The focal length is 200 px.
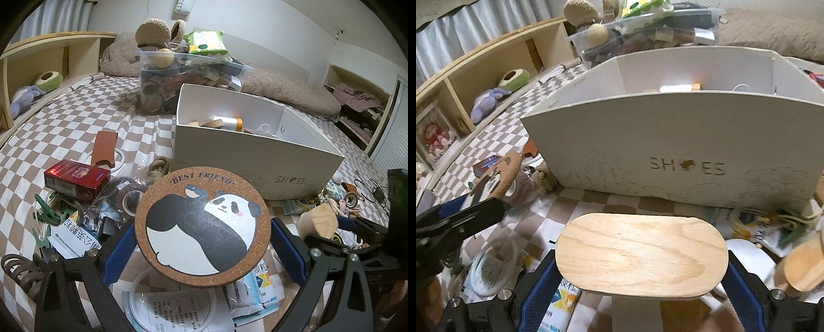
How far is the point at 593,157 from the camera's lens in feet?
0.68

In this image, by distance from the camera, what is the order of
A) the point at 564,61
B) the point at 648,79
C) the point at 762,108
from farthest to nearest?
the point at 564,61, the point at 648,79, the point at 762,108

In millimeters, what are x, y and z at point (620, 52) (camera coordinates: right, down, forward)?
(-6, -275, 436)

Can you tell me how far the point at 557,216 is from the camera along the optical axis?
24.0cm

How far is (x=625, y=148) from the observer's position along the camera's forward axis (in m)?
0.18

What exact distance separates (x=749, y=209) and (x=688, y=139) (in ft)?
0.30

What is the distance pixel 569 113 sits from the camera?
18.1 centimetres

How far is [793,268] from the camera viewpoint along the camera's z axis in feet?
0.31

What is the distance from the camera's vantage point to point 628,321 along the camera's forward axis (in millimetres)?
119

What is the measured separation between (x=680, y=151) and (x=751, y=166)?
0.06m

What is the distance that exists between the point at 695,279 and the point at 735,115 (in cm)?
10.4

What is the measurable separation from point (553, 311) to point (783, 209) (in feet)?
0.74

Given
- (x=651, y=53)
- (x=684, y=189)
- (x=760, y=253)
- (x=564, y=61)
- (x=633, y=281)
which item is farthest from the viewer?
(x=564, y=61)

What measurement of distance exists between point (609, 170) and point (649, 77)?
0.26m

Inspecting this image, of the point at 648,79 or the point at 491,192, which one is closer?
the point at 491,192

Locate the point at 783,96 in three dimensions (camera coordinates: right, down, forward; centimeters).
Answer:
(10.0, -4.9, 9.1)

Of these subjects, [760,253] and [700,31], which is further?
[700,31]

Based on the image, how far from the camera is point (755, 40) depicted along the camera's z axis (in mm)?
596

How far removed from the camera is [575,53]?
102.0 cm

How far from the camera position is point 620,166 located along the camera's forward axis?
0.20 m

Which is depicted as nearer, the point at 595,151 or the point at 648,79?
the point at 595,151

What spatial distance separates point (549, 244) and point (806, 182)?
0.864 feet

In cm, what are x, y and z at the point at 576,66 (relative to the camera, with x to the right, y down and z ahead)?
(-23.0, -51.2, 93.0)
